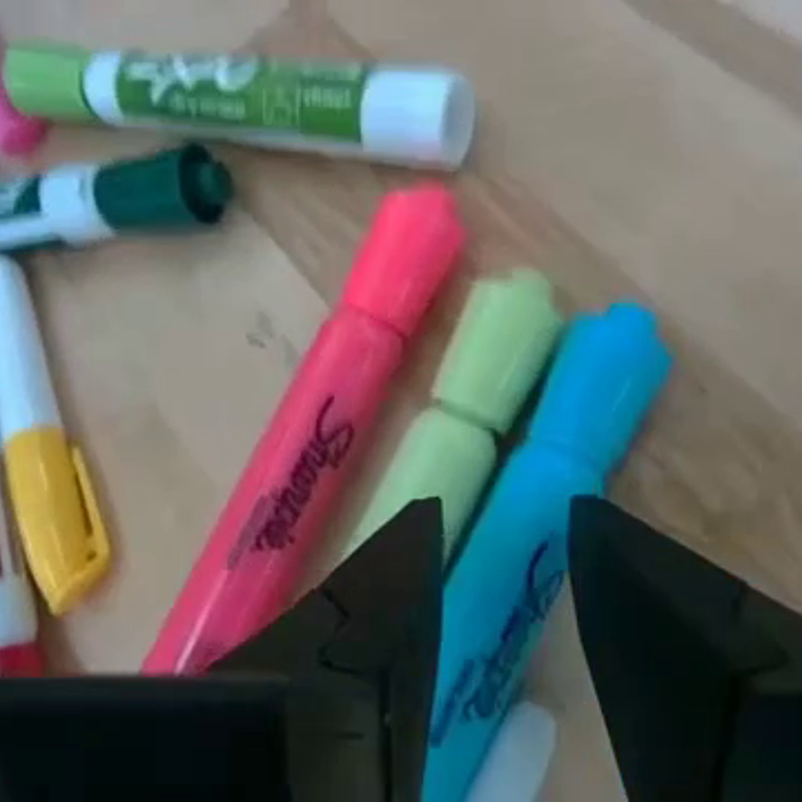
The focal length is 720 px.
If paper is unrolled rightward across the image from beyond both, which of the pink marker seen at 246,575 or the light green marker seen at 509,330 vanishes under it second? The light green marker
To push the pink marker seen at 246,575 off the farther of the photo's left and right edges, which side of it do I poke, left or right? Left
